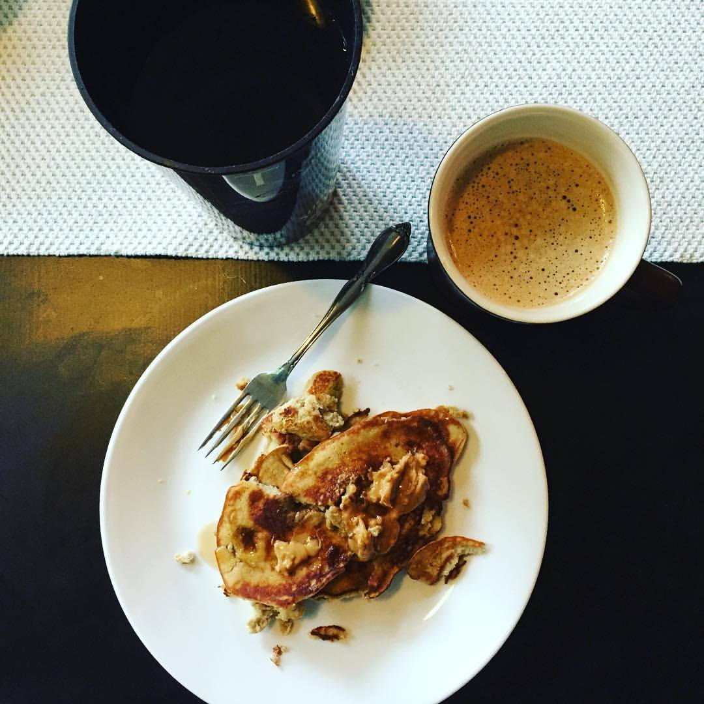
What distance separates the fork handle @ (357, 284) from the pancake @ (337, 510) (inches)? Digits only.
4.4
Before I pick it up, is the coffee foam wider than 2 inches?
Yes.
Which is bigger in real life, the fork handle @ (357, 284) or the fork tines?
fork handle
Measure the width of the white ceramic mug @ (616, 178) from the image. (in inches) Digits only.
4.0
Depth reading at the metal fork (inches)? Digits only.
19.0
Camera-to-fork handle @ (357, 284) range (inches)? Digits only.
18.7
